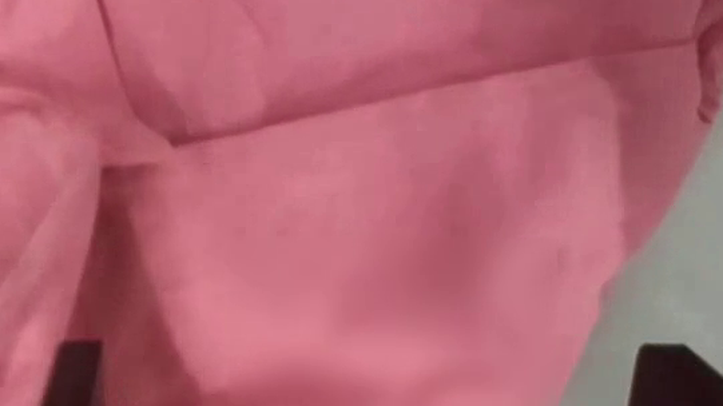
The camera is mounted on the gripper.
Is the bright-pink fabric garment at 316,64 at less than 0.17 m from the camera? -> nope
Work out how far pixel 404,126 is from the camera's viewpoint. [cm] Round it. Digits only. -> 22
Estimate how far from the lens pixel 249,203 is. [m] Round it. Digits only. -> 0.22
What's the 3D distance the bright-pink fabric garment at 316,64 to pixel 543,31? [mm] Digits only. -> 49
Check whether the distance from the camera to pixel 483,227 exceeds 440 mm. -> nope
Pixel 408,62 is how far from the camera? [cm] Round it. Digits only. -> 23
